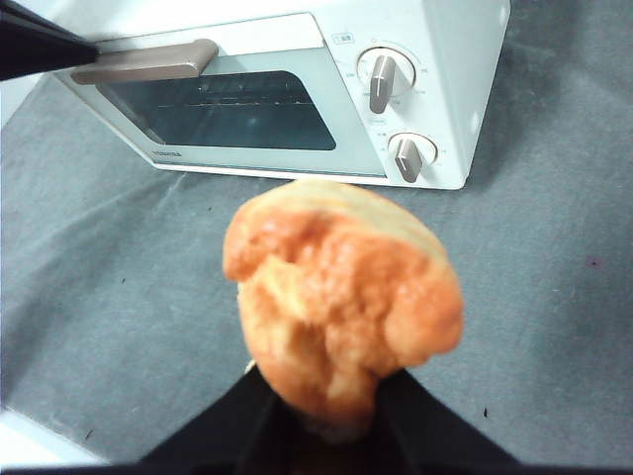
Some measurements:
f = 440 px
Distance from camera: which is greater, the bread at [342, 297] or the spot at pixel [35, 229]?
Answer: the spot at pixel [35, 229]
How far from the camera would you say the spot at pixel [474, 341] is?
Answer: 323 mm
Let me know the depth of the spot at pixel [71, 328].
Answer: 485 mm
